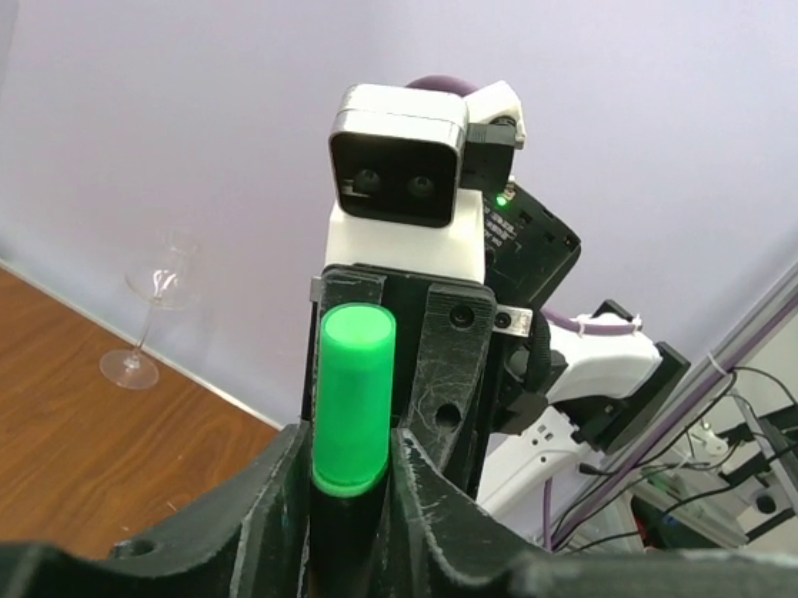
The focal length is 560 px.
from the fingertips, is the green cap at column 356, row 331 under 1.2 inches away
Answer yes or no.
no
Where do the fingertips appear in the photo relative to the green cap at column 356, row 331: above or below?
below
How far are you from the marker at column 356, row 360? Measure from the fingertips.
approximately 1.9 inches
